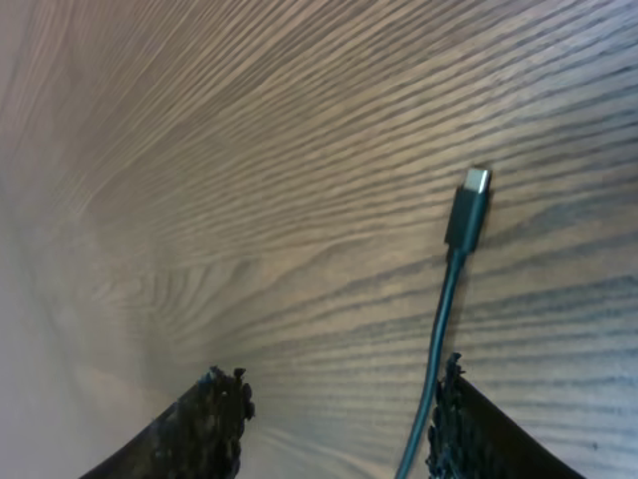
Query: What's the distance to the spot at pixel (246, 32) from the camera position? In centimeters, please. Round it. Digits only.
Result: 20
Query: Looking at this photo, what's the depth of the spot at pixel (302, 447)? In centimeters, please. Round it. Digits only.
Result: 28
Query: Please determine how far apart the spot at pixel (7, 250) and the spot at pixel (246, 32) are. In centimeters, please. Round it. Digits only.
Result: 74
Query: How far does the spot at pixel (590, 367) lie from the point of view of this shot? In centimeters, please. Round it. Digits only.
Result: 13
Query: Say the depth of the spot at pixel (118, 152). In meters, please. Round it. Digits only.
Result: 0.35
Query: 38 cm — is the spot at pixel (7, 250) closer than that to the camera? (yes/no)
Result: No.
